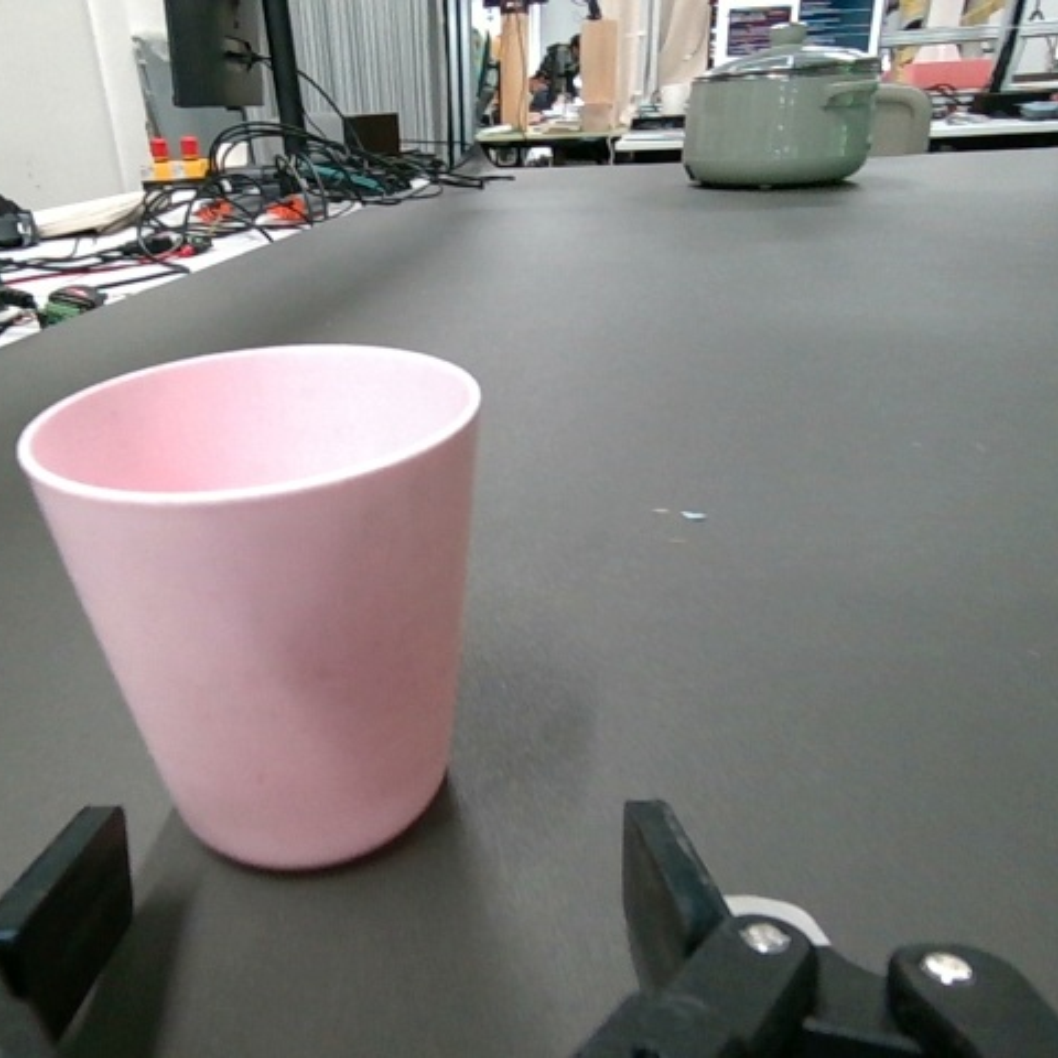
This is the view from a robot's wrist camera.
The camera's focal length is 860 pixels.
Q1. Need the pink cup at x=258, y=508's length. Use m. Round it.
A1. 0.10 m

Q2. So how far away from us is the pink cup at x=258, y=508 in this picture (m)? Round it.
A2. 0.11 m

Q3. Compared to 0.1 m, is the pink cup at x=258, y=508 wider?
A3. no

